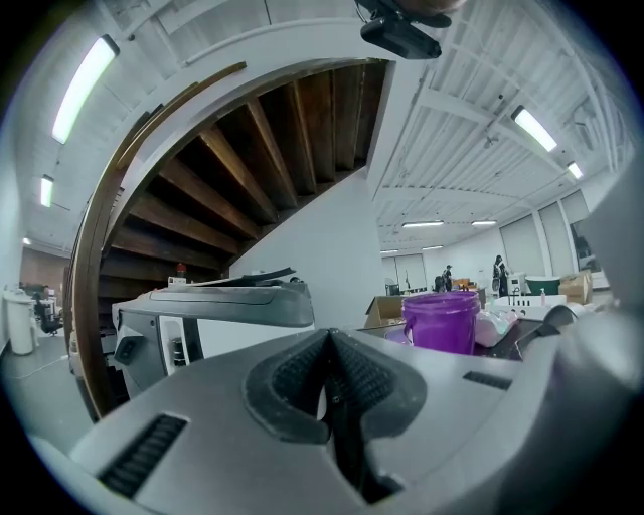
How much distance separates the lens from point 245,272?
154.3cm

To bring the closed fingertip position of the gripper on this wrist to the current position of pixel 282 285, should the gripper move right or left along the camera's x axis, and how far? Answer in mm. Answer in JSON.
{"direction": "left", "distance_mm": 152}

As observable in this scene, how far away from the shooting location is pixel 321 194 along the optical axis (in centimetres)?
166.1

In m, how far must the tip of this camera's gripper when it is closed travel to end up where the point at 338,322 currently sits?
1.61

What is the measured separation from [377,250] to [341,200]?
717mm

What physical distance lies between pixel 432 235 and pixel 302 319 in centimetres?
490.4

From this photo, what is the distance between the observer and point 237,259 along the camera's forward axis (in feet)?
5.07

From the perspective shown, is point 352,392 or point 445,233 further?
point 445,233

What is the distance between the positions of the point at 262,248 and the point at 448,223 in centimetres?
458.2

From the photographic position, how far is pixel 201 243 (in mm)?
1139

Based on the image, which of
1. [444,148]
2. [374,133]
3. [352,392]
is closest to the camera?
[352,392]

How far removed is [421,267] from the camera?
4674mm

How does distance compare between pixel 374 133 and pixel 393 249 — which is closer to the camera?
pixel 374 133

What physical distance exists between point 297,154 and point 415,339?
4.344ft

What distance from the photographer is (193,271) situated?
1.25 meters

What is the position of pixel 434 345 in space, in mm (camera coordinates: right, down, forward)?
(195, 162, 217)

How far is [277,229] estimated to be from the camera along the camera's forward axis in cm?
160.1

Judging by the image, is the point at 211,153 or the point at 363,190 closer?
the point at 211,153

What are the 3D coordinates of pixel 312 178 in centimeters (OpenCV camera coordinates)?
(-13.2, -75.1, 136.9)

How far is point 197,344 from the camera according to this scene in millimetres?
236

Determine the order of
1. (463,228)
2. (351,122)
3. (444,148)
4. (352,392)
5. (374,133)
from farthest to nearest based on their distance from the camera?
(463,228), (444,148), (374,133), (351,122), (352,392)

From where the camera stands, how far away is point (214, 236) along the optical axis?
1.15 metres

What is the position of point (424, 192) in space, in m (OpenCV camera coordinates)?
(1.791, -1.164, 2.378)

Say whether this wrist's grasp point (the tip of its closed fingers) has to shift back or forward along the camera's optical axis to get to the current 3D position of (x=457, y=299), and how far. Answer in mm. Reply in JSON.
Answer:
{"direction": "forward", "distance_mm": 178}

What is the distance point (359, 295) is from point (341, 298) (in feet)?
0.67

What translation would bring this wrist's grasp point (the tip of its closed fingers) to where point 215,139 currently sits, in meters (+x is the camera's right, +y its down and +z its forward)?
(-0.590, -0.672, 0.466)

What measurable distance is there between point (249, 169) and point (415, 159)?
6.708ft
